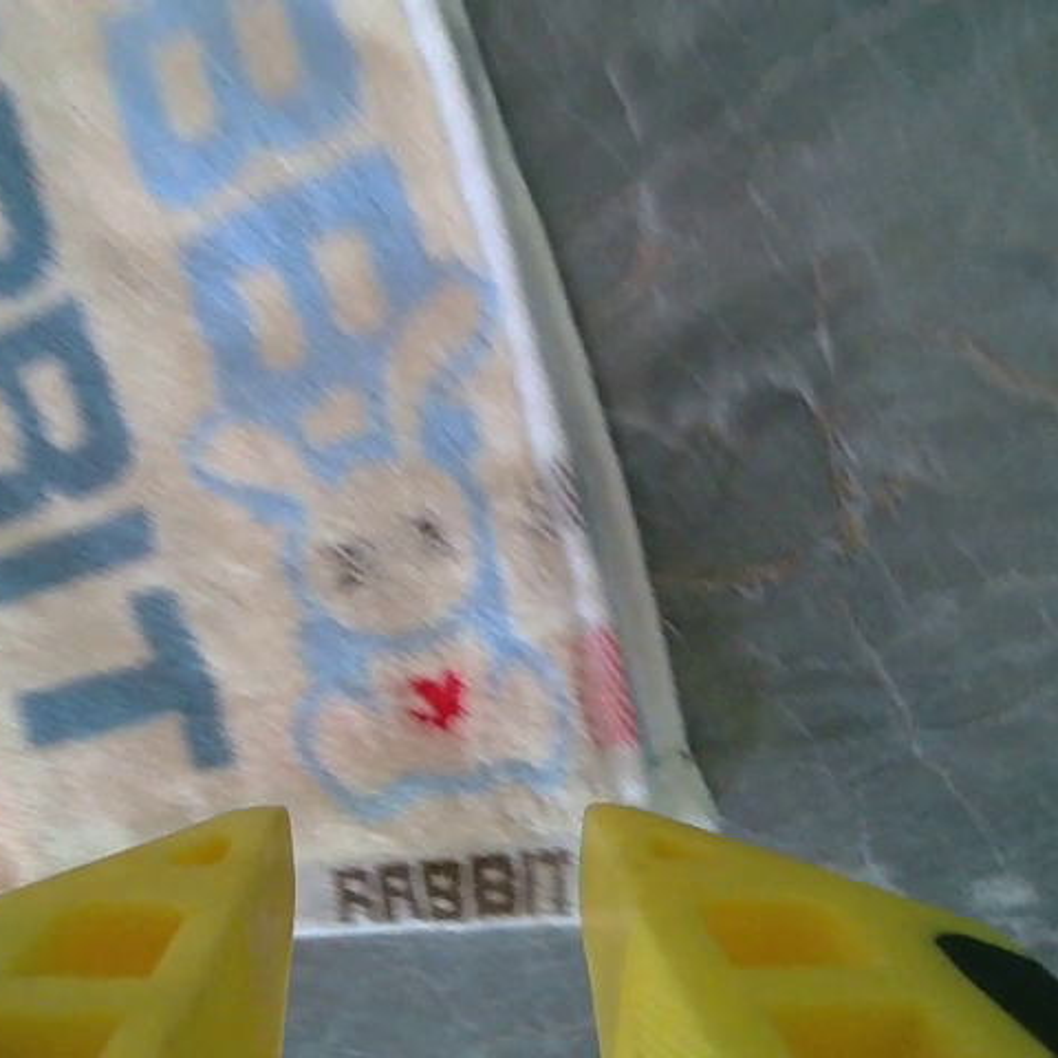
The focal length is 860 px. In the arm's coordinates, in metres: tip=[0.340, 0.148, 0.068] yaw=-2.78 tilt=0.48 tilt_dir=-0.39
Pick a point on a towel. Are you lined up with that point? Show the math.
Towel: pixel (157, 497)
Going straight down, the gripper lands at: (530, 721)
Offset right in the picture ≈ -0.068 m
Offset up in the picture ≈ 0.031 m
Picture right, in the arm's axes = (cos(yaw), sin(yaw)) = (cos(-2.78), sin(-2.78)) = (-0.935, -0.354)
Picture up, in the arm's axes = (-sin(yaw), cos(yaw)) = (0.354, -0.935)
Move = offset right × picture right + offset up × picture up = -0.068 × (-0.935, -0.354) + 0.031 × (0.354, -0.935) = (0.075, -0.005) m
New position = tip + move = (0.340, 0.148) + (0.075, -0.005) = (0.415, 0.143) m
Distance to move = √(0.075² + (-0.005)²) = 0.075 m
Lined up (within 0.02 m)? 0.075 ≥ 0.02, so no
